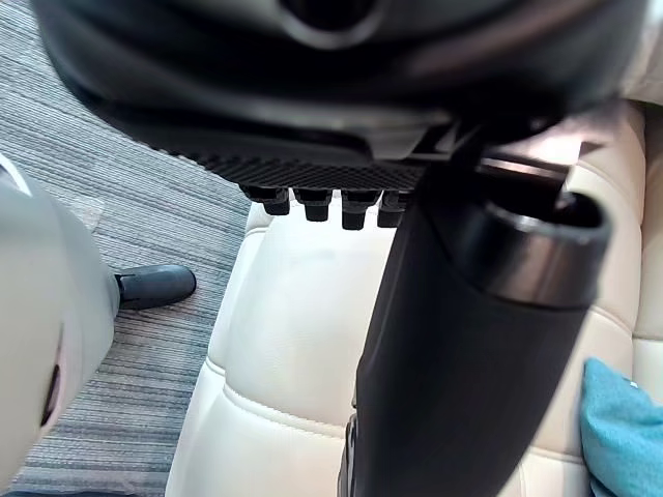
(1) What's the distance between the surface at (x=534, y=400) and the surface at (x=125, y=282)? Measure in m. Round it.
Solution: 0.56 metres
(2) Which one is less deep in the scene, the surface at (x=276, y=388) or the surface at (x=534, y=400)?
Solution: The surface at (x=534, y=400)
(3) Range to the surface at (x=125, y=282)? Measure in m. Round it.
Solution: 0.47 metres
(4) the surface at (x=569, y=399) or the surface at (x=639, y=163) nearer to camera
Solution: The surface at (x=569, y=399)
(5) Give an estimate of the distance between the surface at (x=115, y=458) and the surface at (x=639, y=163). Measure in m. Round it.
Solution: 0.95 metres
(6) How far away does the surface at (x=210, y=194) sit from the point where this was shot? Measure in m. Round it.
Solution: 0.58 metres
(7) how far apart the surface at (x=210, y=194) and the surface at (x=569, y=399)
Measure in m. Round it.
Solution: 0.63 metres
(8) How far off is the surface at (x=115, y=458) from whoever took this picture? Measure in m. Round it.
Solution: 0.48 metres
